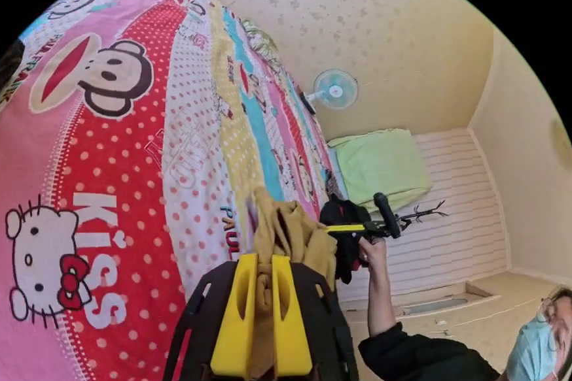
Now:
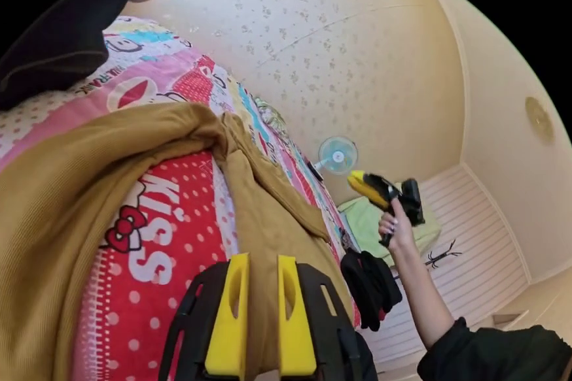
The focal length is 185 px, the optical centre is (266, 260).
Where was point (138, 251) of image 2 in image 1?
[90, 302]
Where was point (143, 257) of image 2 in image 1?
[96, 306]
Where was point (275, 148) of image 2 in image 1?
[260, 80]
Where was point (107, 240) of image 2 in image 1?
[61, 304]
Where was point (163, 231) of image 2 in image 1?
[107, 269]
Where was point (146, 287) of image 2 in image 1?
[108, 331]
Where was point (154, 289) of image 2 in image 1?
[116, 330]
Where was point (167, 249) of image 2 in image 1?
[115, 288]
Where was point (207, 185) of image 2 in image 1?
[152, 174]
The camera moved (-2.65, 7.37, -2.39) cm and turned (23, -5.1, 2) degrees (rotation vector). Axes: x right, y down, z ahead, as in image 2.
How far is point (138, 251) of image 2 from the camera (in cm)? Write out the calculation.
Same point in image 1: (90, 302)
Lens distortion: too large to triangulate
Estimated depth: about 10.5 cm
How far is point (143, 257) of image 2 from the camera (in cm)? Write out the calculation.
Same point in image 1: (96, 306)
Lens distortion: too large to triangulate
Estimated depth: about 10.6 cm
